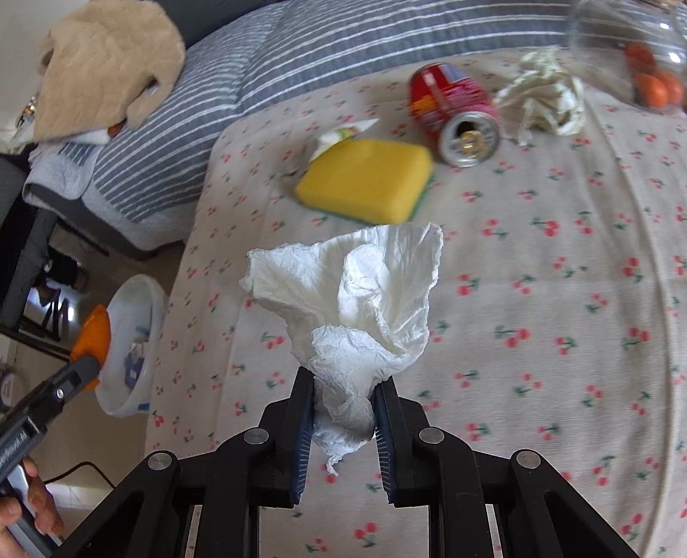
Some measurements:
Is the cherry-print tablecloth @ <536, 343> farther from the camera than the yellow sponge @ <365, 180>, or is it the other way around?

yellow sponge

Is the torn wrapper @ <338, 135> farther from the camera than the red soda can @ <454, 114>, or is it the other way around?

torn wrapper

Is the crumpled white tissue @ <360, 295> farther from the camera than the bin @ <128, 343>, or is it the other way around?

bin

